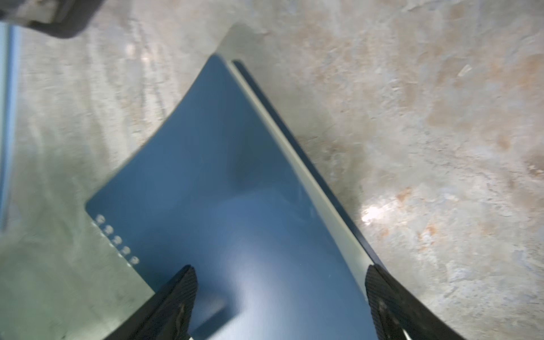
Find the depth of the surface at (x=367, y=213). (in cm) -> The camera is 12.3 cm from the surface at (x=367, y=213).
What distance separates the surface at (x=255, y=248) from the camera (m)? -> The depth is 0.140 m.
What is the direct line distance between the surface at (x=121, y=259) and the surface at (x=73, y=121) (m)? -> They're about 0.110 m apart.
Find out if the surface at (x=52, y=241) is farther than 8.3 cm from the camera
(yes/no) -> yes
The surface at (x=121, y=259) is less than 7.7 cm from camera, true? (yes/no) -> no
